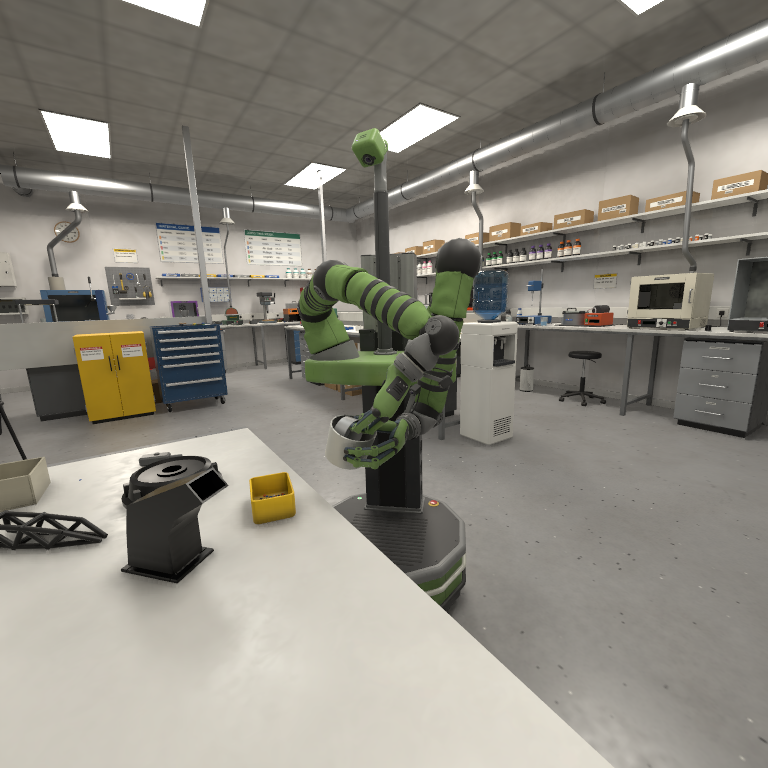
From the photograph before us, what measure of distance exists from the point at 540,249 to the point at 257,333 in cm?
538.2

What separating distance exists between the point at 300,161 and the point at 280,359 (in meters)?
3.779

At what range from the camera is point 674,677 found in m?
1.167

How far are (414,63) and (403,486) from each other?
144.30 inches

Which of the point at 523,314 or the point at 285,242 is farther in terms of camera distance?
the point at 285,242

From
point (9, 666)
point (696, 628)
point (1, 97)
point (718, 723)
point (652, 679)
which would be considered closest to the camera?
point (9, 666)

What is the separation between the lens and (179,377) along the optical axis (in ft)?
14.009

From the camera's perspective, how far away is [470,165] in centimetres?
482.0

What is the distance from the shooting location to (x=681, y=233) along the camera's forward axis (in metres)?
3.669

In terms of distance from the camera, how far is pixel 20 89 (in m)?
3.534

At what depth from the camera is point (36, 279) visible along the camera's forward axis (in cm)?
566.5

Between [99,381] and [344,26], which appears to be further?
[99,381]

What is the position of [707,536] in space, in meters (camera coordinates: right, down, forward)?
(1.572, 0.741, 1.842)

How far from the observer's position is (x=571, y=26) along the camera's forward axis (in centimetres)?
292.3

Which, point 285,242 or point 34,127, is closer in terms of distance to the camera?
point 34,127

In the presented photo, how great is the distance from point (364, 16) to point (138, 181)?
514.9cm

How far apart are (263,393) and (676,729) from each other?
487.2cm

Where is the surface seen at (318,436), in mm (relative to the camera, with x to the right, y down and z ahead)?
(-589, 472, 3408)

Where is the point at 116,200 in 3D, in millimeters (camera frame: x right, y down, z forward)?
(-4266, -2927, 6046)

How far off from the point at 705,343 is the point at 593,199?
6.908 feet

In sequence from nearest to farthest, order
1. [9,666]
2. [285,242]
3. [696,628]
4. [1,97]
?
[9,666] < [696,628] < [1,97] < [285,242]

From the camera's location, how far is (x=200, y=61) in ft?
10.529

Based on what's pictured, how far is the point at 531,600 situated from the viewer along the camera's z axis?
148.1 centimetres
